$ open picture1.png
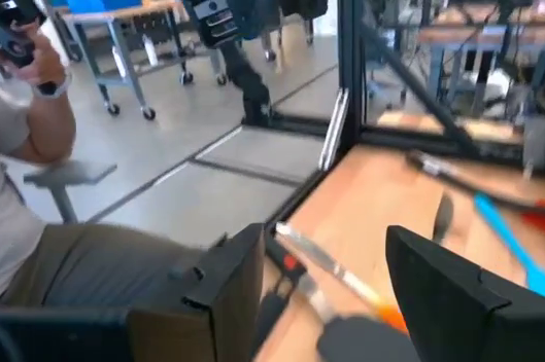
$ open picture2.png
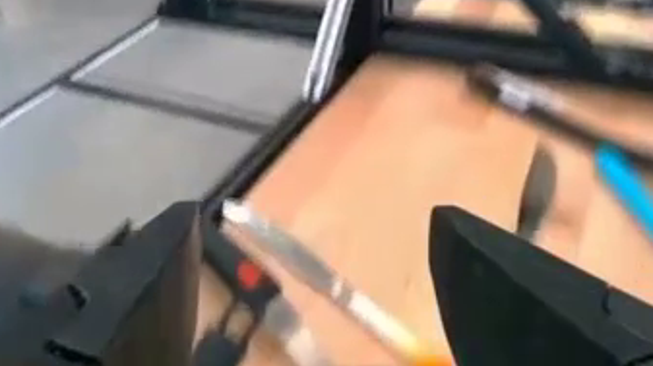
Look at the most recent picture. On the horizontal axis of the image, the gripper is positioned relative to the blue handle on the left.
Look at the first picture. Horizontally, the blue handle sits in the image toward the right.
